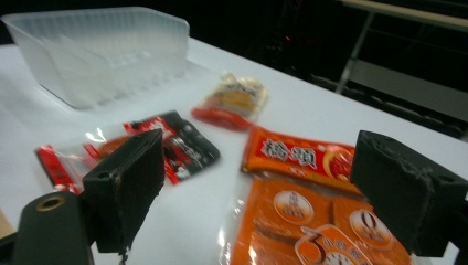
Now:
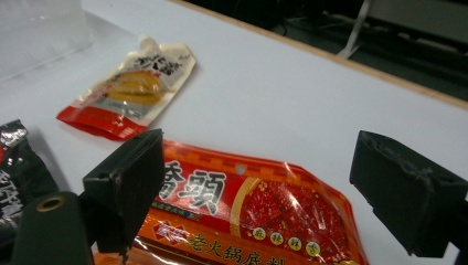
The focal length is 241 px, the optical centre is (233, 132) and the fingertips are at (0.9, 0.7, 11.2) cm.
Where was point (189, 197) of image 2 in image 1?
[296, 159]
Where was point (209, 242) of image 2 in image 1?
[319, 178]
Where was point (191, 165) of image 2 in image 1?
[290, 144]
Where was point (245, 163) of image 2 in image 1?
[323, 145]
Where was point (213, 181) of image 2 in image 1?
[307, 152]
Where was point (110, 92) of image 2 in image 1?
[224, 101]
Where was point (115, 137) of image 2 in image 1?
[236, 127]
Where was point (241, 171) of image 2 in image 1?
[322, 148]
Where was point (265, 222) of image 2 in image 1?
[344, 173]
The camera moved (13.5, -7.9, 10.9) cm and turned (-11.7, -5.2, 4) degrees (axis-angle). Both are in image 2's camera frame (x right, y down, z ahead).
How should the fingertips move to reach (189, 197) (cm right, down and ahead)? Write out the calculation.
In image 1: (296, 159)
Lens distortion: small
Corrected for the turn = (296, 159) rotated by (11.7, 5.2, -4) degrees = (320, 104)
Shift in x = 320 - 189 = 131 px
Pixels from centre = 320 - 233 = 87 px
Depth = (focal length * move right - pixels from centre * move ahead) / shift = (241 * 13.5 - 87 * 10.9) / 131 = (3253.5 - 948.3) / 131 = 2305.2 / 131 = 17.6 cm
Right of the camera = (x - centre x) * depth / focal length = (189 - 233) * 17.6 / 241 = -3.2 cm
Down from the camera = (y - centre y) * depth / focal length = (197 - 132) * 17.6 / 241 = 4.7 cm
Offset = (right, down, depth) - fingertips = (-3.2, 4.7, 17.6) - (0.9, 0.7, 11.2) = (-4.1, 4.0, 6.4) cm
Between the fingers? no
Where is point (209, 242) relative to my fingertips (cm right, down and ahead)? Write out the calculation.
In image 1: (319, 178)
Lens distortion: small
Corrected for the turn = (319, 178) rotated by (11.7, 5.2, -4) degrees = (344, 122)
Shift in x = 344 - 209 = 135 px
Pixels from centre = 344 - 233 = 111 px
Depth = (focal length * move right - pixels from centre * move ahead) / shift = (241 * 13.5 - 111 * 10.9) / 135 = (3253.5 - 1209.9) / 135 = 2043.6 / 135 = 15.1 cm
Right of the camera = (x - centre x) * depth / focal length = (209 - 233) * 15.1 / 241 = -1.5 cm
Down from the camera = (y - centre y) * depth / focal length = (242 - 132) * 15.1 / 241 = 6.9 cm
Offset = (right, down, depth) - fingertips = (-1.5, 6.9, 15.1) - (0.9, 0.7, 11.2) = (-2.4, 6.2, 3.9) cm
Between the fingers? no
